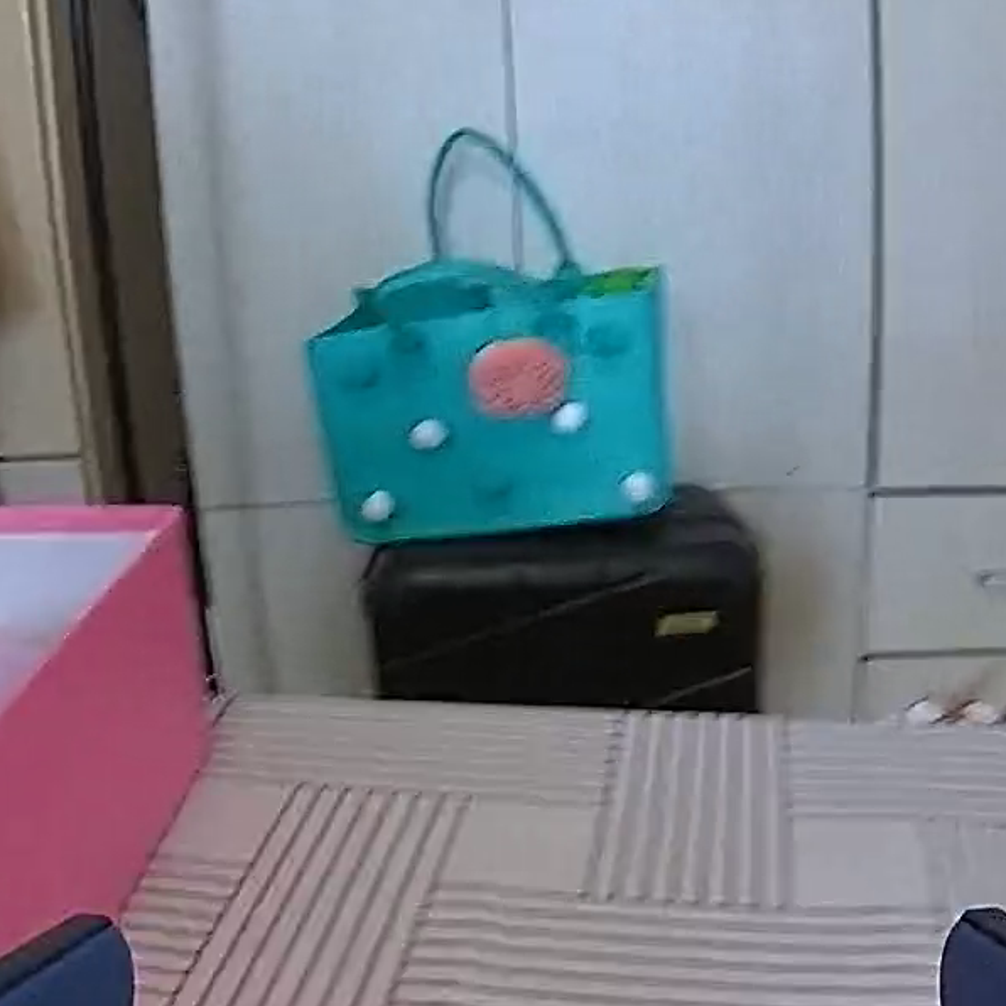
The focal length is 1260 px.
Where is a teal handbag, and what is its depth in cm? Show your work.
Pixel: (480, 397)
Endpoints: (308, 345), (663, 316)
Apparent size = √((663 − 308)² + (345 − 316)²) = 356 px
Real size ≈ 30.0 cm
Distance = focal length × real size ÷ apparent size = 1260 × 30.0 ÷ 356 = 106.2 cm
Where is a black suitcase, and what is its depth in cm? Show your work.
Pixel: (649, 610)
Endpoints: (365, 599), (760, 599)
Apparent size = 760 − 365 = 395 px
Real size ≈ 34.4 cm
Distance = focal length × real size ÷ apparent size = 1260 × 34.4 ÷ 395 = 109.7 cm
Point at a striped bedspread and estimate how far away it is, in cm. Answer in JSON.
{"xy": [517, 991], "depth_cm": 39.5}
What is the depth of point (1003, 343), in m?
1.197
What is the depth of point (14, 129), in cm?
123.1
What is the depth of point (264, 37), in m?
1.095
